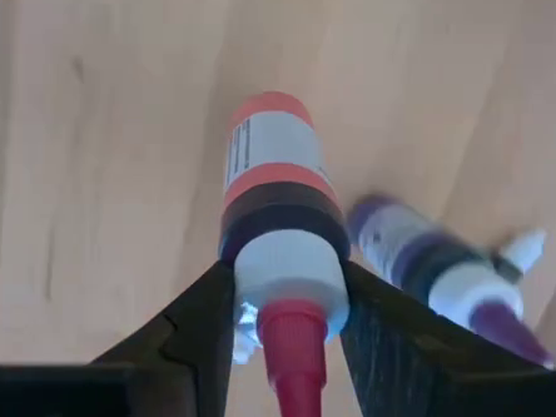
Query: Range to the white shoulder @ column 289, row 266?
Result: Roughly 8.6 cm.
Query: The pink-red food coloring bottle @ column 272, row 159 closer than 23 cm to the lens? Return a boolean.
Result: True
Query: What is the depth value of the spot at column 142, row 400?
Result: Roughly 3.9 cm.
